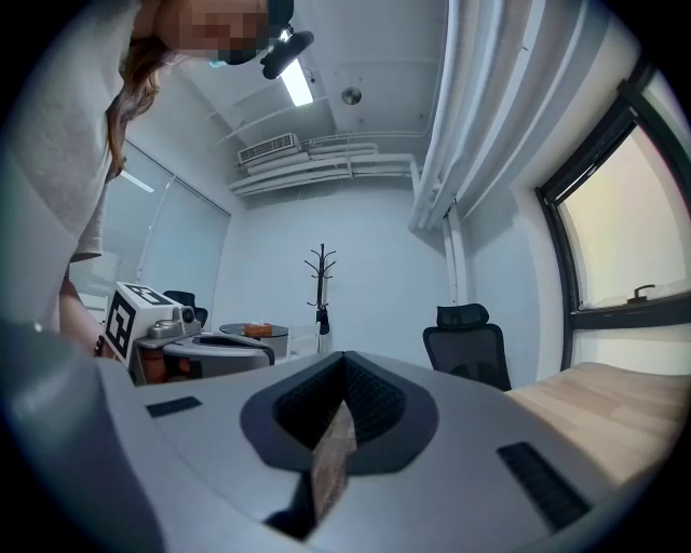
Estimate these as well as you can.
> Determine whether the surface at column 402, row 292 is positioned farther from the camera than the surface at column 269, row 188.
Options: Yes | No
No
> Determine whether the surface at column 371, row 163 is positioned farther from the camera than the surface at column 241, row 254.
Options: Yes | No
No
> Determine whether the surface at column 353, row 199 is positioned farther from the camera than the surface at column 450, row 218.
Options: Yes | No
Yes
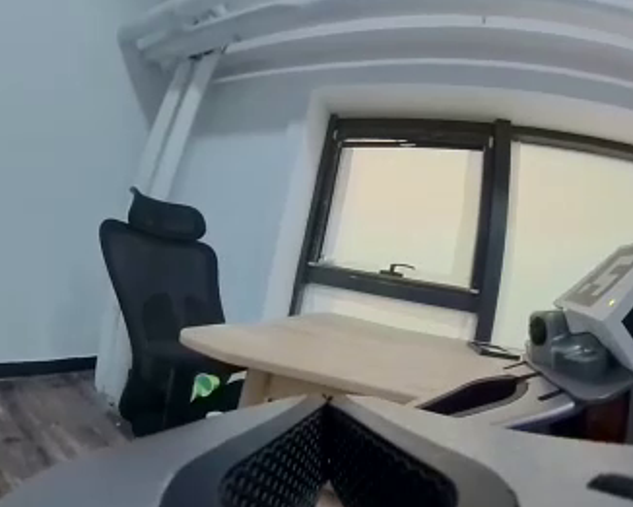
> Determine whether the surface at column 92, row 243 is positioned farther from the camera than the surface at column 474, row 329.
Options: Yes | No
Yes
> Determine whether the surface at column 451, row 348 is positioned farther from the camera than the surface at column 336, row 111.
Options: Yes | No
No
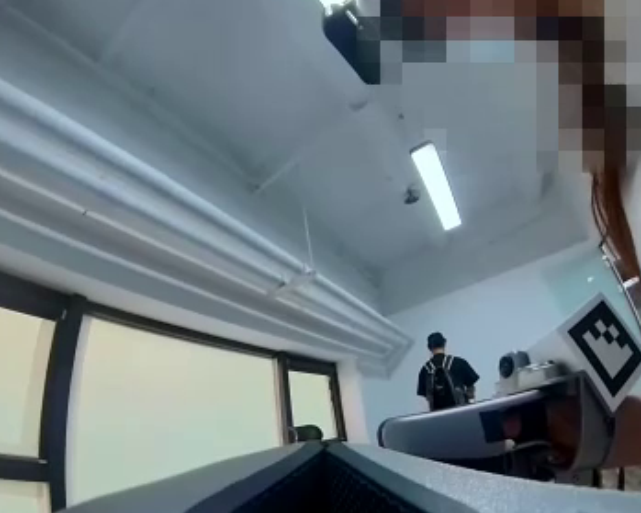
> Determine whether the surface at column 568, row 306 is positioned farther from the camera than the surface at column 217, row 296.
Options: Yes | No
Yes
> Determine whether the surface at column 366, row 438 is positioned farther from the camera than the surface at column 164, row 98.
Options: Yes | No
Yes
